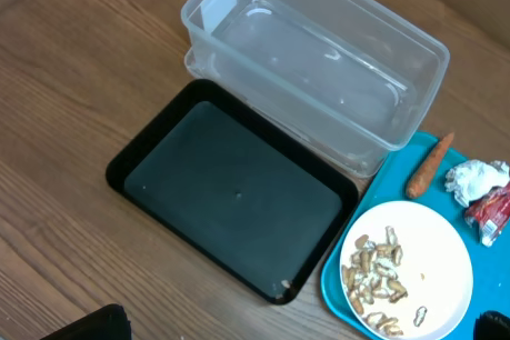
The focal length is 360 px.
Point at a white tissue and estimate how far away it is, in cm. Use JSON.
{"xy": [473, 178], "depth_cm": 51.1}
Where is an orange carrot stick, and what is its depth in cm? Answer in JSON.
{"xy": [419, 183], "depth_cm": 50.5}
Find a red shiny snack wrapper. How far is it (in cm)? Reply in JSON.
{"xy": [491, 211], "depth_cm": 51.4}
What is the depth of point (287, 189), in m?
0.489
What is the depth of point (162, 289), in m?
0.426
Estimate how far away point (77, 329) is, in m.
0.076
